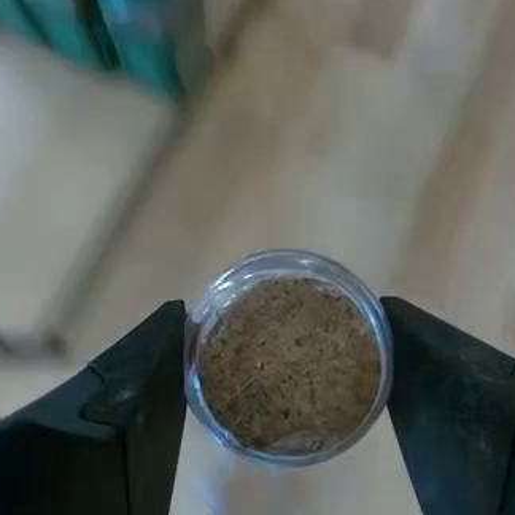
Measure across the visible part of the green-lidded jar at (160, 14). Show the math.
True span ~ 5.5 cm
Opposite edges: (105, 23), (203, 8)
Span in the image = sqrt((203 - 105)**2 + (23 - 8)**2) = 99 px
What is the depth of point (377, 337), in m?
0.089
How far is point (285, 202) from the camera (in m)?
0.347
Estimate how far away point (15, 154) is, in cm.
31.7
